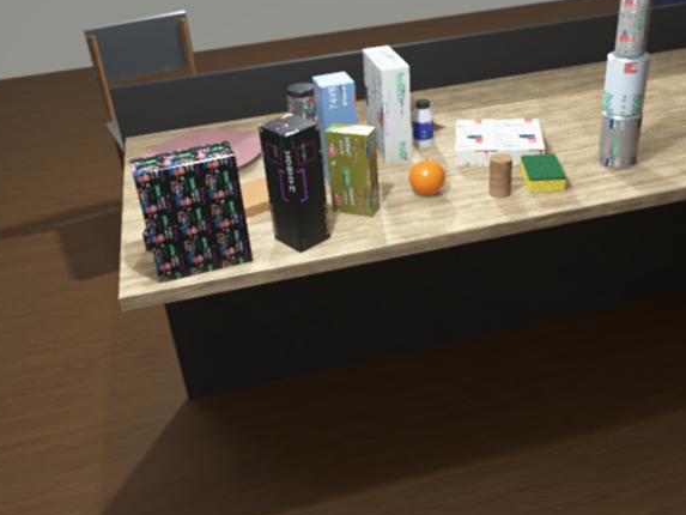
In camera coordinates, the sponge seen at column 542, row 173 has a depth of 1.37 m.
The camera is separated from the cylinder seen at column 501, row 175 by 1.34 m.
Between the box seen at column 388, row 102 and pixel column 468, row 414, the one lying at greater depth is pixel column 468, row 414.
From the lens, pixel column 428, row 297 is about 2.26 m away.
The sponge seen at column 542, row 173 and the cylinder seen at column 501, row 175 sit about 0.09 m from each other.
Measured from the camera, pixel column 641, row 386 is 2.14 m away.
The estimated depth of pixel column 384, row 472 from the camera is 1.94 m.
